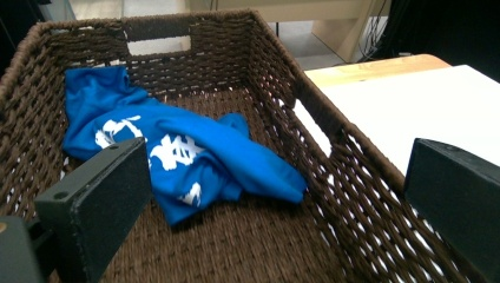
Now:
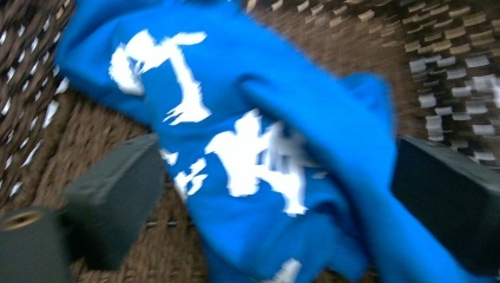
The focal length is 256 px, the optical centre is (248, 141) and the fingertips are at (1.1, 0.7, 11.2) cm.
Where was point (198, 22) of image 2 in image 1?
[137, 111]
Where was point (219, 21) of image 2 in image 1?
[146, 107]
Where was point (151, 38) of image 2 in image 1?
[114, 121]
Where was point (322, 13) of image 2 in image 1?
[206, 93]
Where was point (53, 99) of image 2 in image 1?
[63, 168]
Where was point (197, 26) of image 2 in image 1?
[136, 112]
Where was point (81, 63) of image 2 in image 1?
[79, 143]
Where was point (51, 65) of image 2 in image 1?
[60, 151]
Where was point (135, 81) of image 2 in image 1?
[110, 141]
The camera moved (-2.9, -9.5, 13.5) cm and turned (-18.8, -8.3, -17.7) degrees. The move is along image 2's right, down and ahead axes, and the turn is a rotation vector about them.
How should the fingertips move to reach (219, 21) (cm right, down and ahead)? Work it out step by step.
Match in image 1: (146, 107)
Lens distortion: small
With the camera's turn undone = (146, 107) rotated by (18.8, 8.3, 17.7) degrees = (207, -8)
Shift in y = -8 - 21 = -29 px
Pixels from centre = -8 - 141 = -149 px
Depth = (focal length * move down - pixels from centre * move ahead) / shift = (256 * (-9.5) - (-149) * 13.5) / (-29) = (-2432 - (-2011.5)) / (-29) = -420.5 / (-29) = 14.5 cm
Right of the camera = (x - centre x) * depth / focal length = (219 - 248) * 14.5 / 256 = -1.6 cm
Down from the camera = (y - centre y) * depth / focal length = (21 - 141) * 14.5 / 256 = -6.8 cm
From the fingertips = (right, down, depth) - fingertips = (-1.6, -6.8, 14.5) - (1.1, 0.7, 11.2) = (-2.7, -7.5, 3.3) cm
If I closed now, would that point be between the fingertips? no
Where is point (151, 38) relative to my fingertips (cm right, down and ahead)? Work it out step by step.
Match in image 1: (114, 121)
Lens distortion: small
With the camera's turn undone = (114, 121) rotated by (18.8, 8.3, 17.7) degrees = (172, -1)
Shift in y = -1 - 38 = -39 px
Pixels from centre = -1 - 141 = -142 px
Depth = (focal length * move down - pixels from centre * move ahead) / shift = (256 * (-9.5) - (-142) * 13.5) / (-39) = (-2432 - (-1917)) / (-39) = -515 / (-39) = 13.2 cm
Right of the camera = (x - centre x) * depth / focal length = (151 - 248) * 13.2 / 256 = -5.0 cm
Down from the camera = (y - centre y) * depth / focal length = (38 - 141) * 13.2 / 256 = -5.3 cm
From the fingertips = (right, down, depth) - fingertips = (-5.0, -5.3, 13.2) - (1.1, 0.7, 11.2) = (-6.1, -6.0, 2.0) cm
If I closed now, would that point be between the fingertips? no
